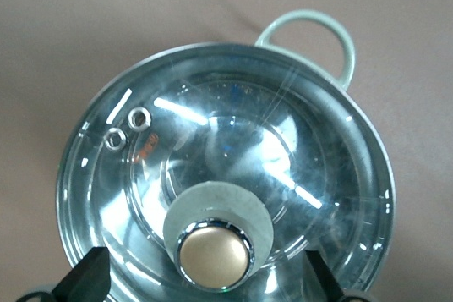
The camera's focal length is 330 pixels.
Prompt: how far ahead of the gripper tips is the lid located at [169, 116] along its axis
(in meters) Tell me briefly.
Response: 0.073 m more.

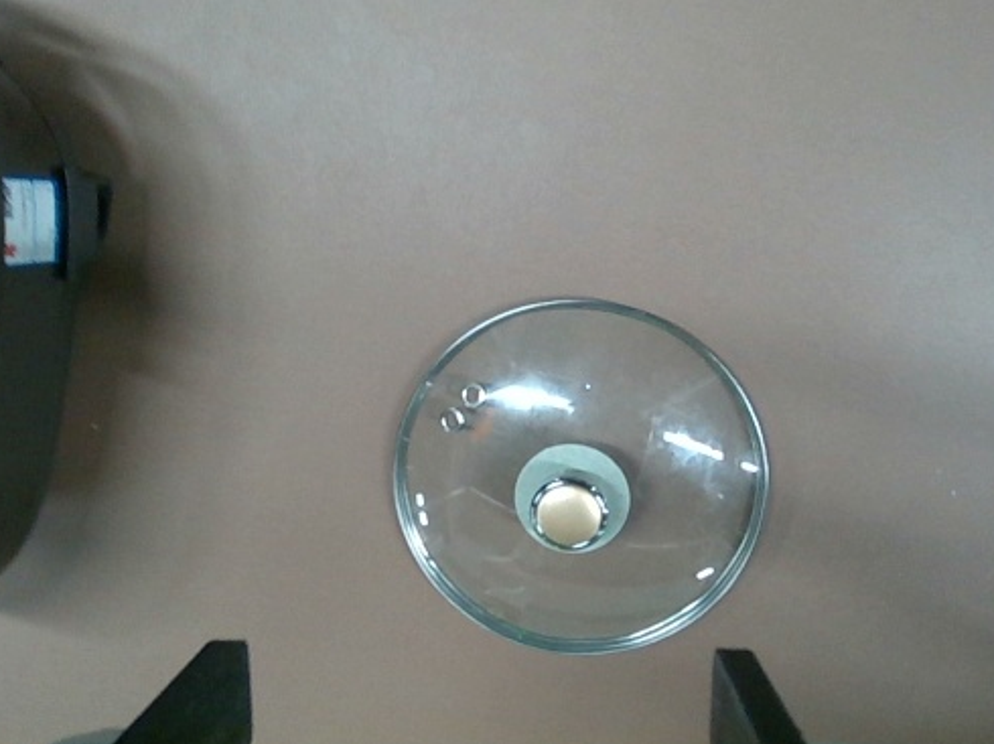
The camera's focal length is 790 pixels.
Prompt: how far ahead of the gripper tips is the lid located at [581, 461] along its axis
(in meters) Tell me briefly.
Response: 0.319 m more.

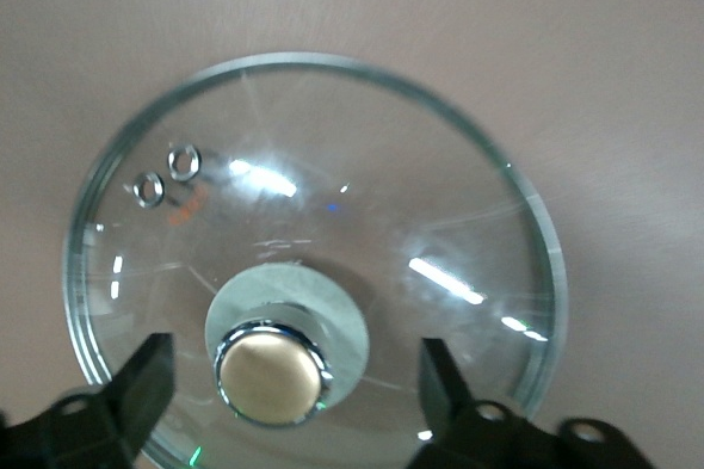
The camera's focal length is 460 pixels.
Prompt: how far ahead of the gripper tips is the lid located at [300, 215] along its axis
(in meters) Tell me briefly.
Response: 0.061 m more.

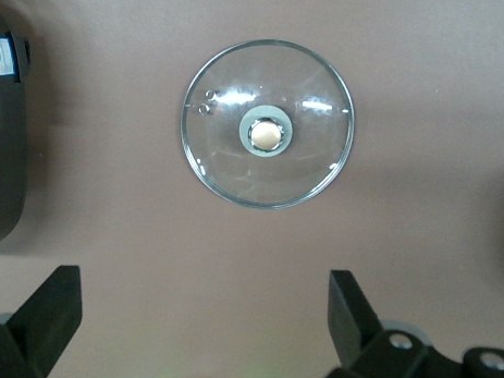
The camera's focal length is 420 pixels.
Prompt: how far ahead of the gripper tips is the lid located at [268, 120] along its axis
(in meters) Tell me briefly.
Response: 0.389 m more.

